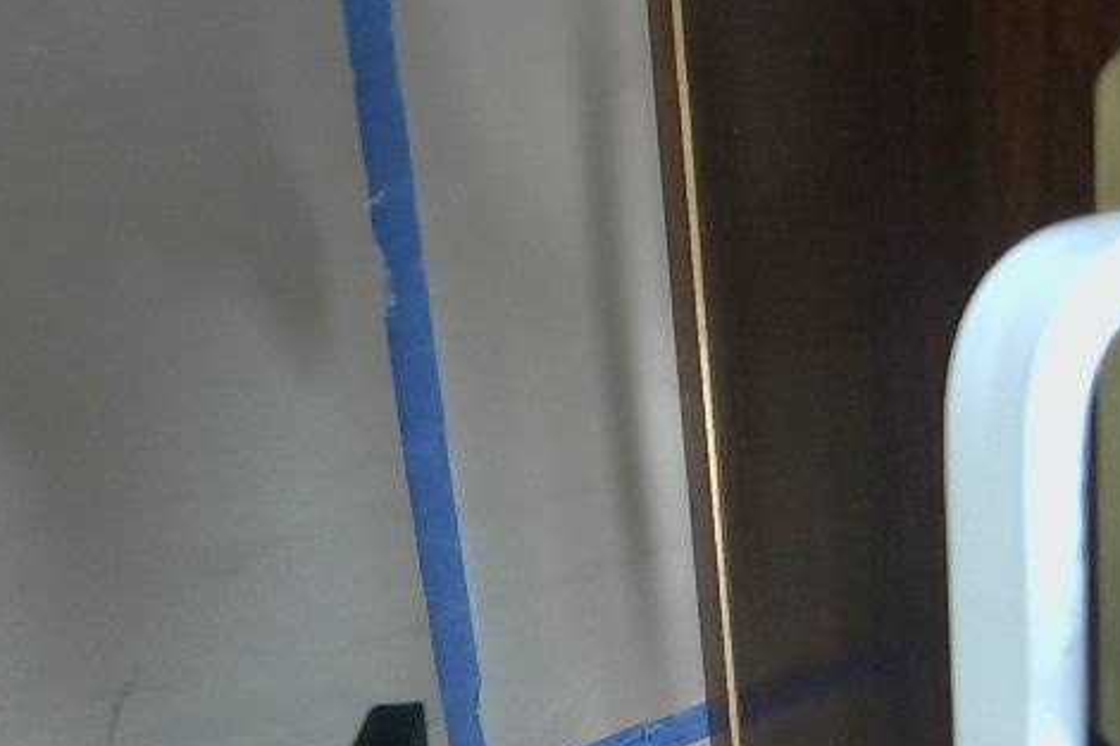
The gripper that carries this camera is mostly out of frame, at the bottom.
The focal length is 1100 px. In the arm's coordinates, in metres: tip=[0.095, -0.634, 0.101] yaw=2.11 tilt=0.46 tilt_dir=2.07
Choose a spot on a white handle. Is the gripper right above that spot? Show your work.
White handle: at (1023, 554)
Where the gripper would land: (476, 537)
Offset right in the image ≈ 0.011 m
Offset up in the image ≈ 0.039 m
Image right, in the arm's axes = (cos(yaw), sin(yaw)) = (cos(2.11), sin(2.11)) = (-0.513, 0.858)
Image up, in the arm's axes = (-sin(yaw), cos(yaw)) = (-0.858, -0.513)
Move = offset right * image right + offset up * image up = 0.011 * (-0.513, 0.858) + 0.039 * (-0.858, -0.513) = (-0.039, -0.011) m
Target = tip + move = (0.095, -0.634) + (-0.039, -0.011) = (0.056, -0.645) m
Length of the move = sqrt((-0.039)^2 + (-0.011)^2) = 0.041 m
Lined up (within 0.02 m)? 0.041 >= 0.02, so no
